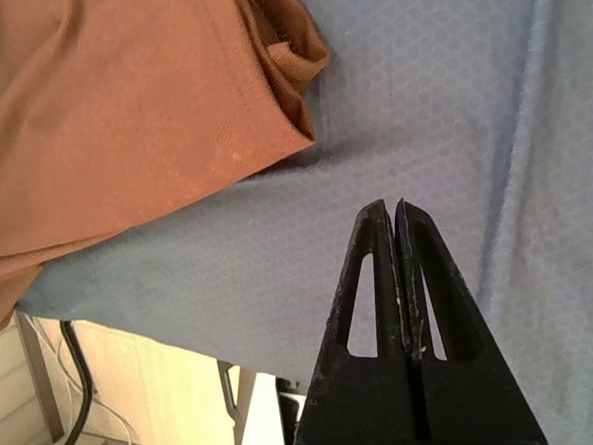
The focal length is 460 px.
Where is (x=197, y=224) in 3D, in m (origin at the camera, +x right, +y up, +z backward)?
(-0.065, -0.002, -0.314)

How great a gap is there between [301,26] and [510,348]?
0.666 feet

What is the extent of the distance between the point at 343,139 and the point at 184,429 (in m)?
1.400

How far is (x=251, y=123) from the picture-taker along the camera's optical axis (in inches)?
8.95

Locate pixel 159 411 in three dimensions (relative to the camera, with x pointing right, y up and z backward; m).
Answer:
(-0.414, -0.576, -1.452)

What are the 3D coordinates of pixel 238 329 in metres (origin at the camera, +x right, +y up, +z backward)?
(-0.040, -0.076, -0.334)

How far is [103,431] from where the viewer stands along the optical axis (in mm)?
1610

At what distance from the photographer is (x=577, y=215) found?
0.211 m

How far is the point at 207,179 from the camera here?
250 mm

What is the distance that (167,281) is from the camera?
345 millimetres

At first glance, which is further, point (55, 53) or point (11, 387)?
point (11, 387)

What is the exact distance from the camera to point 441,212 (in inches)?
9.41

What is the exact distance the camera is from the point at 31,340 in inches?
62.26

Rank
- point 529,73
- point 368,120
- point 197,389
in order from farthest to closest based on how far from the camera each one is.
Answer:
1. point 197,389
2. point 368,120
3. point 529,73

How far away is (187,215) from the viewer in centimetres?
31.4

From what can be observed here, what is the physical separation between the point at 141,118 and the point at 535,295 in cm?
23.0

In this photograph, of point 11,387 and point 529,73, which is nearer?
point 529,73

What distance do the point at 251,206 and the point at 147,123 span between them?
0.248 ft

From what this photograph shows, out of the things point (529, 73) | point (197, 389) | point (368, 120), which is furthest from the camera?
point (197, 389)

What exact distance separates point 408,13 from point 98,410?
1.699m

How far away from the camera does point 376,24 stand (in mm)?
225

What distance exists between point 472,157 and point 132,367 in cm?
142.4

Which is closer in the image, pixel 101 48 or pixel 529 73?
pixel 529 73
